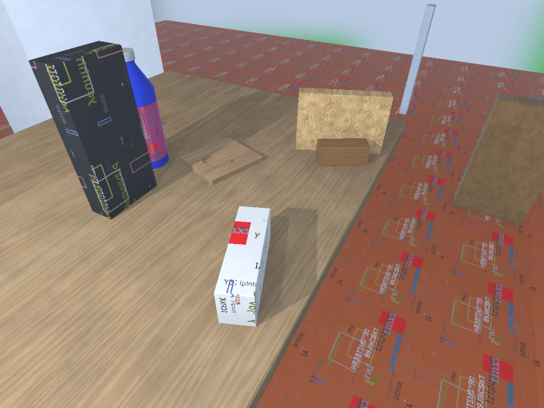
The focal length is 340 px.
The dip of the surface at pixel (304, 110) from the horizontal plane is 90 degrees.
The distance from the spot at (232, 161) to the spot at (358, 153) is 228mm.
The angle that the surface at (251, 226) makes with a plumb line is 90 degrees.
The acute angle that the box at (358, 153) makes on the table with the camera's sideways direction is 3 degrees.
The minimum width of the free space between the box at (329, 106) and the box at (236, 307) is 252mm.
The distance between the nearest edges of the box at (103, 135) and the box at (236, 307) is 188mm.
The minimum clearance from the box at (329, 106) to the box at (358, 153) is 9mm.
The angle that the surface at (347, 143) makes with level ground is 2 degrees.
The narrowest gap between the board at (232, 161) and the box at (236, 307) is 133mm.
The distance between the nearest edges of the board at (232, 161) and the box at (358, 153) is 100mm.
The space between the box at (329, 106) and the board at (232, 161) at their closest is 78mm.
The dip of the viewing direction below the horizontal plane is 39 degrees.
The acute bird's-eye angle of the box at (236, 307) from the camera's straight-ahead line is 6 degrees.
